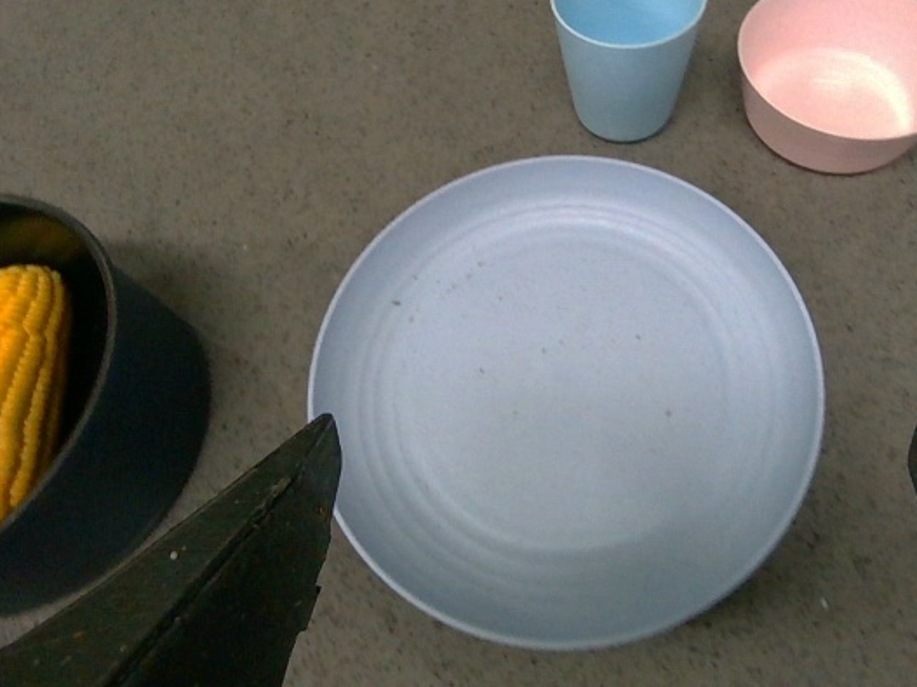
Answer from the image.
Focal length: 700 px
Operator: What's the along-axis gap between the gripper tips and the corn at (32,300)? In cm, please. Just the number.
Robot: 19.7
Operator: Need to know: does aligning with the corn at (32,300) require a leftward move of the jaws?
Robot: Yes.
